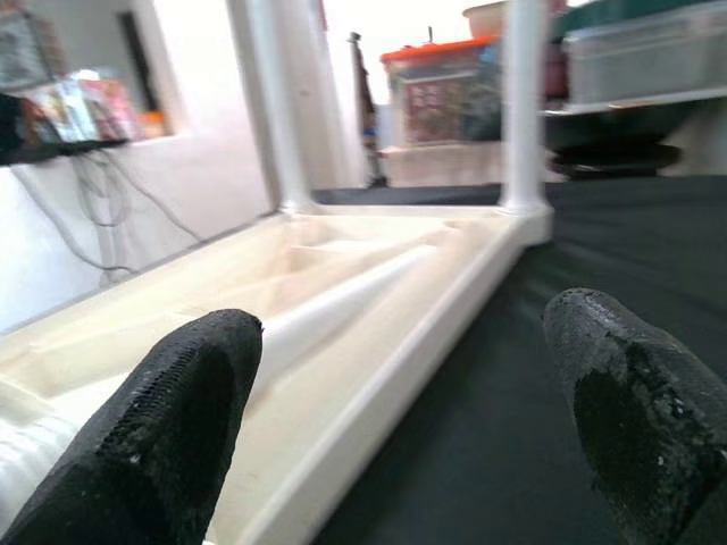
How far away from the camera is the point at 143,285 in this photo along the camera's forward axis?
415mm

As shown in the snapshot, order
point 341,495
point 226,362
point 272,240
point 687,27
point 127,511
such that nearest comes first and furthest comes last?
point 127,511 < point 226,362 < point 341,495 < point 272,240 < point 687,27

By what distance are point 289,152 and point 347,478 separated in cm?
51.7

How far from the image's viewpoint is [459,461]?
22.2 centimetres

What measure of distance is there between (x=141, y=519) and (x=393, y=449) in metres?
0.184

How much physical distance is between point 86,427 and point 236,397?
27 mm

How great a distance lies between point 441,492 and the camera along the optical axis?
20.7cm

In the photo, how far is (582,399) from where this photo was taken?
84mm

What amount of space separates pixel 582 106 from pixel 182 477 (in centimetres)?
109.8

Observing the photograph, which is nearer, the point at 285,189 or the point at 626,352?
the point at 626,352

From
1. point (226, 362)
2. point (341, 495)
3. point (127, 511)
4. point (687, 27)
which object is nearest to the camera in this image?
point (127, 511)

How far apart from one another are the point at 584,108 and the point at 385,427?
37.70 inches

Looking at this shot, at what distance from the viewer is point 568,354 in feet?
0.296

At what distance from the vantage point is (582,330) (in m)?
0.086

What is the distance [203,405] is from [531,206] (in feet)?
1.698

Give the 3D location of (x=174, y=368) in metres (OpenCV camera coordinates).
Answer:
(-0.029, 0.015, 0.070)

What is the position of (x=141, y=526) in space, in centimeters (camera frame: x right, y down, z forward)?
(-3.0, 3.4, 6.1)

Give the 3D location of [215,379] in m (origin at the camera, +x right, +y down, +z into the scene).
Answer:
(-0.025, 0.019, 0.077)

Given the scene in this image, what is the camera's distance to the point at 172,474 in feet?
0.212

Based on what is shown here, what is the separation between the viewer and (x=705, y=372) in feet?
0.219

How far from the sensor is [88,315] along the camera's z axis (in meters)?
0.369

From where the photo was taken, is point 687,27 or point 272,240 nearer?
point 272,240

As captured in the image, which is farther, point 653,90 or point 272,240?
point 653,90
